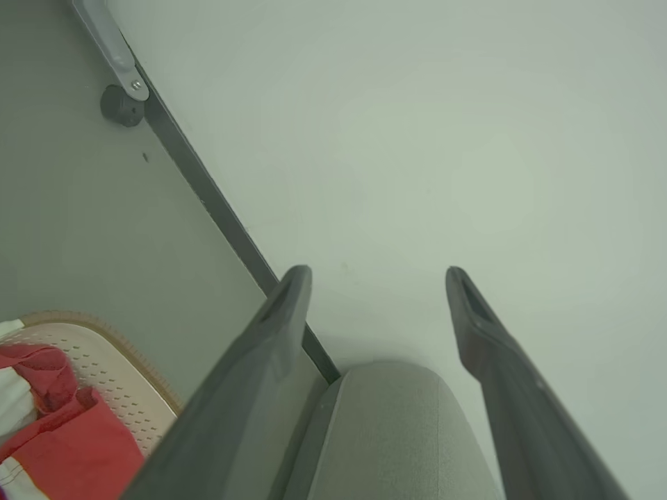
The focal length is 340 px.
(1) So how far away from us is the spot at (332,122) in this picture?
[A] 33 cm
[B] 97 cm
[C] 57 cm
[D] 166 cm
Solution: C
(2) From where the camera sits, does the spot at (631,90) lie nearer than the spot at (240,73)?
[A] Yes
[B] No
Solution: A
(3) State how much farther from the camera the spot at (349,314) is than the spot at (656,157).
[A] 63 cm
[B] 132 cm
[C] 30 cm
Solution: C
(4) I need to know which is nearer the camera, the spot at (121,148) or the spot at (426,329).
[A] the spot at (426,329)
[B] the spot at (121,148)
Solution: B
(5) What's the 3D distance the spot at (332,122) to the spot at (631,90)?
[A] 30 cm
[B] 64 cm
[C] 44 cm
Solution: C
